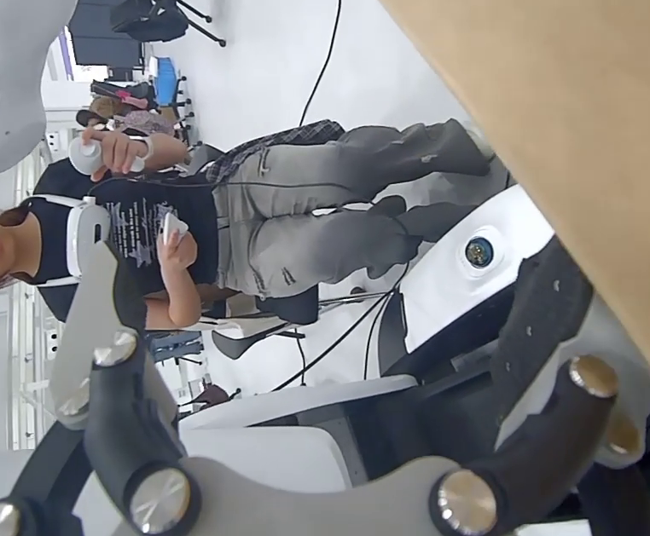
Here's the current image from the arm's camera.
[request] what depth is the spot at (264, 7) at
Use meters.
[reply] About 1.977 m.
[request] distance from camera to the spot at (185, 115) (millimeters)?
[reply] About 3625 mm.
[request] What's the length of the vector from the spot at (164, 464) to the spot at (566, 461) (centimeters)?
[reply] About 6.4 cm.
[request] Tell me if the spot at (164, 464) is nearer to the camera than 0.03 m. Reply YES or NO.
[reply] NO.
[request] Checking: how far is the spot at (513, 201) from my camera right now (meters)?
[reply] About 0.569 m.
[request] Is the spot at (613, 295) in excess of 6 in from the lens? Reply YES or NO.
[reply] NO.
